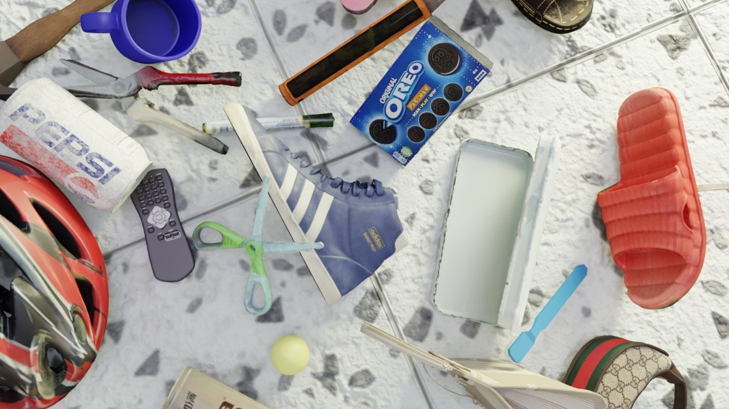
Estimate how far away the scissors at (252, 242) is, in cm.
60.1
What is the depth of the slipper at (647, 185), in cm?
65.2
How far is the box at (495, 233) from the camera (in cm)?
65.4
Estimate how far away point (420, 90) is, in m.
0.62
